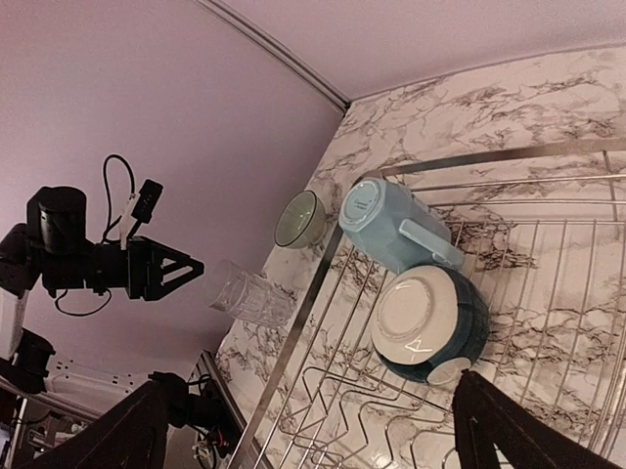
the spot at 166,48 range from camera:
649mm.
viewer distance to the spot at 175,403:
502mm.
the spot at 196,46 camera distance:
680mm.
